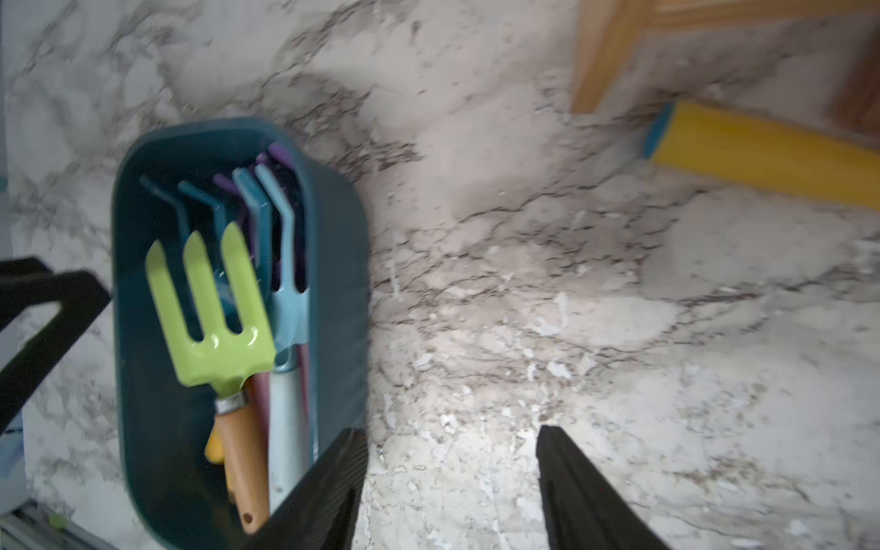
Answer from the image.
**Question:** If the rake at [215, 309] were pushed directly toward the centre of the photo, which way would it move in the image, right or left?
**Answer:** right

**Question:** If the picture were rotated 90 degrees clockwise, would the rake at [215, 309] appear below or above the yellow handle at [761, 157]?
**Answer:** above

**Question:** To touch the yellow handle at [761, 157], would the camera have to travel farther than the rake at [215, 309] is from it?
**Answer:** no

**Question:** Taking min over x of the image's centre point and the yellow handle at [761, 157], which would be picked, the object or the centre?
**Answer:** the centre

